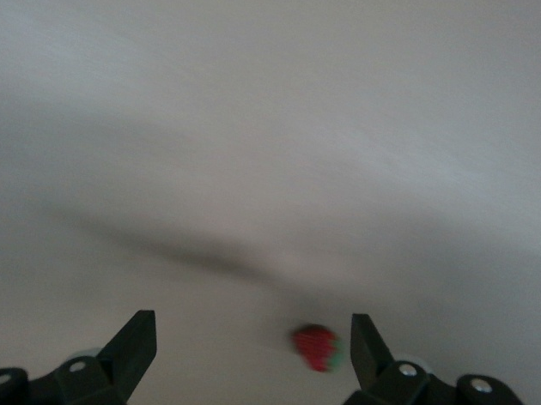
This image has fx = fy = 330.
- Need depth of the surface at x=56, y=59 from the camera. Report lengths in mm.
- Depth: 219 mm.
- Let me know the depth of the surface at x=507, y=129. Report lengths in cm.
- 25 cm or so.
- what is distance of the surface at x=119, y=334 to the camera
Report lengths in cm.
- I'd estimate 13 cm.
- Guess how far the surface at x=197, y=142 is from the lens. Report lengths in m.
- About 0.23 m.
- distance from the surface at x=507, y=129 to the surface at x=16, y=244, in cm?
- approx 37 cm
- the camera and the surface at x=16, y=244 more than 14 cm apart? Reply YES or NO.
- YES
